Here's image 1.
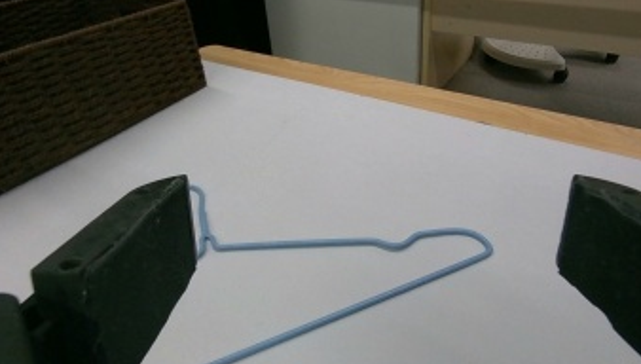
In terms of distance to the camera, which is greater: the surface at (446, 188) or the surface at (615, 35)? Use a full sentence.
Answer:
In terms of distance to the camera, between the surface at (446, 188) and the surface at (615, 35) the larger belongs to the surface at (615, 35).
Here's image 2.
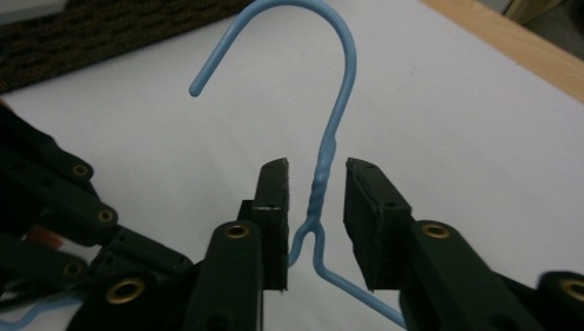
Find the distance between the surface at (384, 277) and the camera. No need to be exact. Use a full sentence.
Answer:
The camera is separated from the surface at (384, 277) by 79 mm.
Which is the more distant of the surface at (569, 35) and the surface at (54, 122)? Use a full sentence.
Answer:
Of the surface at (569, 35) and the surface at (54, 122), the one with the larger depth is the surface at (569, 35).
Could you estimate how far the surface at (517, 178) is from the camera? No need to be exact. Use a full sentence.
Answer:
From the look of it, the surface at (517, 178) is 219 mm from the camera.
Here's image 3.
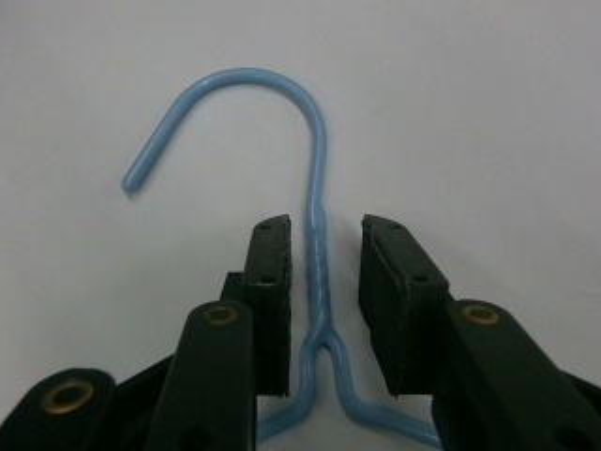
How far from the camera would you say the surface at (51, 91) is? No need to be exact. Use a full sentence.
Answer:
The estimated depth of the surface at (51, 91) from the camera is 127 mm.
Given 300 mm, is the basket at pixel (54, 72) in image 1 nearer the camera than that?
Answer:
Nope.
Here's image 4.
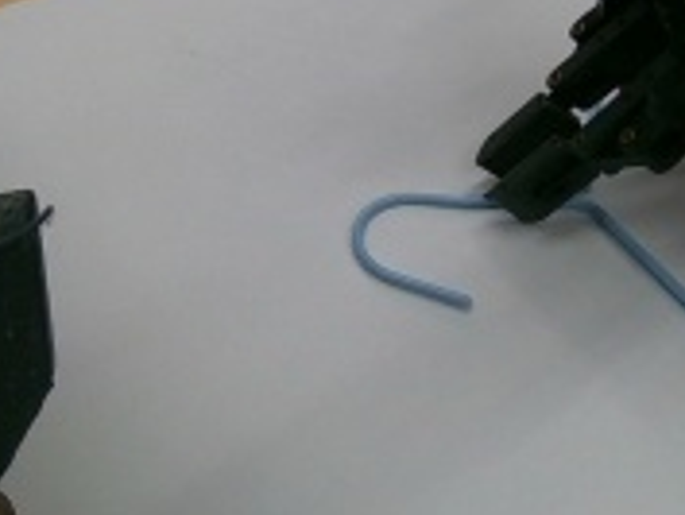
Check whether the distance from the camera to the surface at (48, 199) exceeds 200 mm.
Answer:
Yep.
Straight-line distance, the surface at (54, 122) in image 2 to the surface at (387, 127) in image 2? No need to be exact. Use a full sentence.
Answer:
The straight-line distance between the surface at (54, 122) in image 2 and the surface at (387, 127) in image 2 is 269 mm.
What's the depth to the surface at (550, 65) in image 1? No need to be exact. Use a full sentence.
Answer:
Seen from the camera, the surface at (550, 65) in image 1 lies at a depth of 1647 mm.
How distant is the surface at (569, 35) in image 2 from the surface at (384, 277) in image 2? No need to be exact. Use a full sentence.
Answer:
The surface at (384, 277) in image 2 and the surface at (569, 35) in image 2 sit about 1754 mm from each other.
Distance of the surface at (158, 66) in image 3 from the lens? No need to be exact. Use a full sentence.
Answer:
From where the picture was taken, the surface at (158, 66) in image 3 is about 130 mm away.
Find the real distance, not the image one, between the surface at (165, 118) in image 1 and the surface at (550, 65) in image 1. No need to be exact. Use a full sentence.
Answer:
From the surface at (165, 118) in image 1 to the surface at (550, 65) in image 1 it is 1660 mm.
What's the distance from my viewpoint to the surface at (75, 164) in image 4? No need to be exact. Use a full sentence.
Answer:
Looking through the camera, the surface at (75, 164) in image 4 is about 353 mm away.
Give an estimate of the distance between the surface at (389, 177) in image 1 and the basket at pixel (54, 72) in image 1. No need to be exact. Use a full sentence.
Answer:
A straight line from the surface at (389, 177) in image 1 to the basket at pixel (54, 72) in image 1 would be 354 mm long.
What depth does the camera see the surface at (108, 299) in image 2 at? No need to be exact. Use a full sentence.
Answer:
Along the camera's viewing axis, the surface at (108, 299) in image 2 is 56 mm out.
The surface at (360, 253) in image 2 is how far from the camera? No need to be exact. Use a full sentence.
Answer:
The camera is separated from the surface at (360, 253) in image 2 by 90 mm.
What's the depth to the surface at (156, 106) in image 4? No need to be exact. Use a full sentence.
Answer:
Relative to the camera, the surface at (156, 106) in image 4 sits at a depth of 382 mm.
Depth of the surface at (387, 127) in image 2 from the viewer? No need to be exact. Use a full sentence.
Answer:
The surface at (387, 127) in image 2 sits 242 mm from the camera.
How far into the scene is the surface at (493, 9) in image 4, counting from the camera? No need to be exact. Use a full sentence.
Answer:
The surface at (493, 9) in image 4 sits 449 mm from the camera.
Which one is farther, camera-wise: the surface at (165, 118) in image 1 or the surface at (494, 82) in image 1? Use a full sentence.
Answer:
Comparing the surface at (494, 82) in image 1 and the surface at (165, 118) in image 1, the more distant object is the surface at (494, 82) in image 1.
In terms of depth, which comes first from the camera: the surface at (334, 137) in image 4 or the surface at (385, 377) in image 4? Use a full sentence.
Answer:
The surface at (334, 137) in image 4 and the surface at (385, 377) in image 4 differ in depth, and the closer of them is the surface at (385, 377) in image 4.
